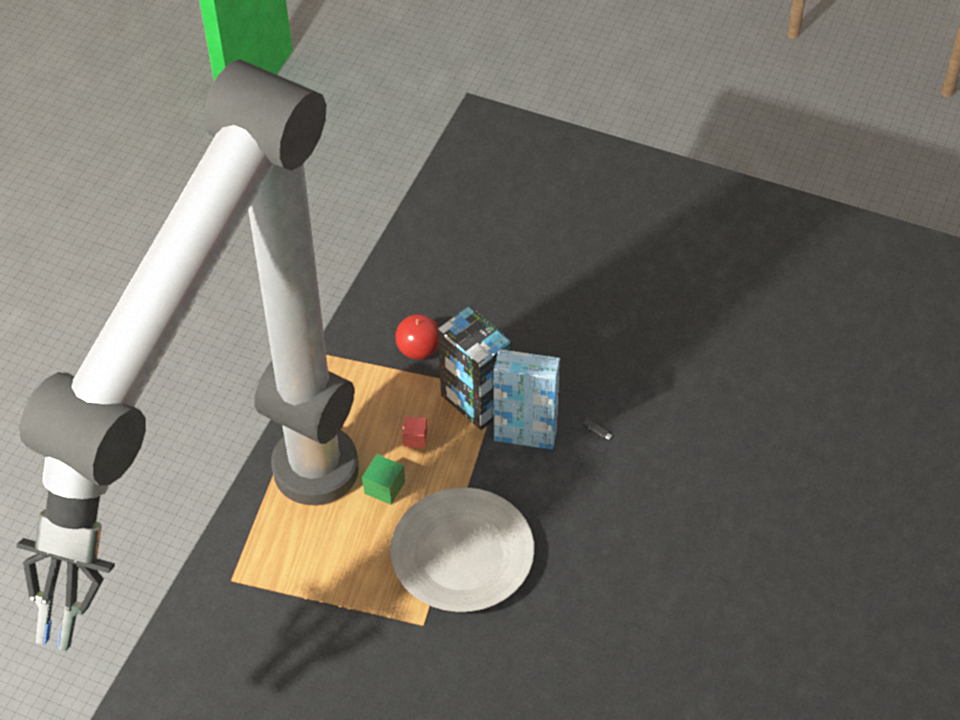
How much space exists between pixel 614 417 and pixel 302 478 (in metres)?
0.475

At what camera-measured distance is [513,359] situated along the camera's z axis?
2.505 metres

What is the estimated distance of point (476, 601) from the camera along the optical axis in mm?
2456

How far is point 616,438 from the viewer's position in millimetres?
2637

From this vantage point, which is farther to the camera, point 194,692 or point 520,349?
point 520,349

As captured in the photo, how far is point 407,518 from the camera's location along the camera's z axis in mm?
2533

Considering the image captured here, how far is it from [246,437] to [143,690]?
110.7cm

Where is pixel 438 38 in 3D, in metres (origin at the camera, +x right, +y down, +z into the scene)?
(-0.096, -0.747, 4.135)

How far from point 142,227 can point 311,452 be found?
143.9cm

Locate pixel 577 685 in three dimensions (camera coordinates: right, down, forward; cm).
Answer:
(13.1, 43.8, 239.7)

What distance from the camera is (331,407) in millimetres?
2420

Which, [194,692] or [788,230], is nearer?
[194,692]

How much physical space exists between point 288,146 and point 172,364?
1.650m

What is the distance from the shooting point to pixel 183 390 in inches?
139.22

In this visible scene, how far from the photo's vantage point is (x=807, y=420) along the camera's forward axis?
265.3 cm

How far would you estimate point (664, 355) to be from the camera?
272.8 centimetres

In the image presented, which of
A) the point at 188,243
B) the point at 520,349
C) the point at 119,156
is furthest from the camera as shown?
the point at 119,156

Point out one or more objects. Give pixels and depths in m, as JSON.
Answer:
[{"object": "block", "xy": [415, 432], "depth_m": 2.606}, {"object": "box", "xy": [470, 364], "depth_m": 2.537}]
